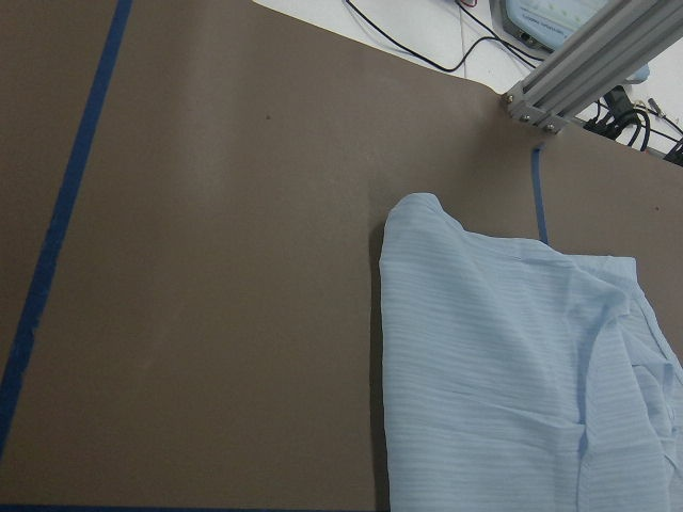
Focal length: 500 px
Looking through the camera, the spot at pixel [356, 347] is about 35.5 cm away.
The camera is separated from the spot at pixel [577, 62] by 44.5 cm.
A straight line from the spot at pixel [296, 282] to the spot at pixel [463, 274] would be 14.9 cm long.
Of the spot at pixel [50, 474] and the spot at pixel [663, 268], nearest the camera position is the spot at pixel [50, 474].
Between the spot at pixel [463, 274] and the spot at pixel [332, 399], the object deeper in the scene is the spot at pixel [463, 274].
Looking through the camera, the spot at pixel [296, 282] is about 35.4 cm away.
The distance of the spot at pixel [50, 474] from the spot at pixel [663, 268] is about 58.3 cm.
